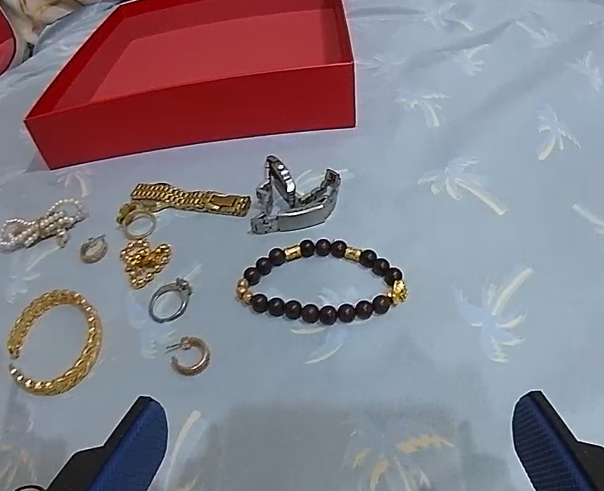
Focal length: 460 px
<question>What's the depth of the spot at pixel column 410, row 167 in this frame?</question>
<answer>approximately 27.2 centimetres</answer>
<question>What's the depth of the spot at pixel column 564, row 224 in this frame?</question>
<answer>approximately 22.8 centimetres</answer>
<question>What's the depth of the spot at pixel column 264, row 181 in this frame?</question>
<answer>approximately 25.8 centimetres</answer>
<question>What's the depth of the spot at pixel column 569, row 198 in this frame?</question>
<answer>approximately 24.2 centimetres</answer>
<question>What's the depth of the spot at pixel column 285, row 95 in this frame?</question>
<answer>approximately 28.9 centimetres</answer>
